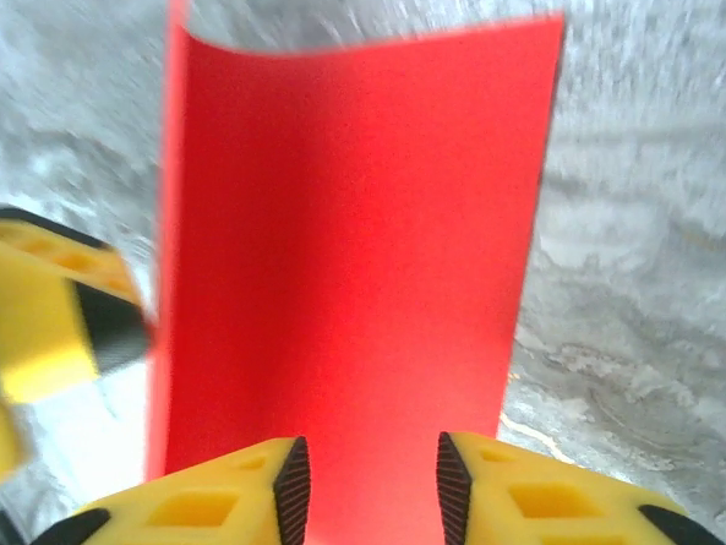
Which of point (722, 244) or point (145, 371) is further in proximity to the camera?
point (145, 371)

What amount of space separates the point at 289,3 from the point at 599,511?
0.161 metres

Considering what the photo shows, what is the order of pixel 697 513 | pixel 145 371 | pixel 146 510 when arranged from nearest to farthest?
pixel 146 510 → pixel 697 513 → pixel 145 371

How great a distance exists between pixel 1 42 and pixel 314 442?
414 mm

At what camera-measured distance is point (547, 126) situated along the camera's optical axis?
0.339 feet

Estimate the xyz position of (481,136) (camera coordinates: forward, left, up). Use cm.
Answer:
(11.4, -2.8, 3.2)

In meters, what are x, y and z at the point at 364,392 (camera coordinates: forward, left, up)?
(0.140, 0.000, -0.035)

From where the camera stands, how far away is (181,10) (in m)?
0.198

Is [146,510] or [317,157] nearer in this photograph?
[146,510]

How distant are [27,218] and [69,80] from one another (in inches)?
7.16

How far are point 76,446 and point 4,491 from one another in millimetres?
234

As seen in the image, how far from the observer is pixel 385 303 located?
133mm

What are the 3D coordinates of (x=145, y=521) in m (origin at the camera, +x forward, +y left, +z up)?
(0.063, 0.029, -0.033)

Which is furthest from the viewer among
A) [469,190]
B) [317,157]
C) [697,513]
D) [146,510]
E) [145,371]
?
[145,371]

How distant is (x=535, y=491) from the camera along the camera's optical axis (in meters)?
0.070

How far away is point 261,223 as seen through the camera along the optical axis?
0.505 ft

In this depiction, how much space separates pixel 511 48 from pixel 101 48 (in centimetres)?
23.6

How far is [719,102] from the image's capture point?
8.4cm

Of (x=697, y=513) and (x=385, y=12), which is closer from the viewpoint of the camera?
(x=697, y=513)

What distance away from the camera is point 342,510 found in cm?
14.9

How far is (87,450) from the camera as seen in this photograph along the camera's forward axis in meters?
0.306

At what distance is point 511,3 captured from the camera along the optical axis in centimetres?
10.7

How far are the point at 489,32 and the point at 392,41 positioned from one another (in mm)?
29
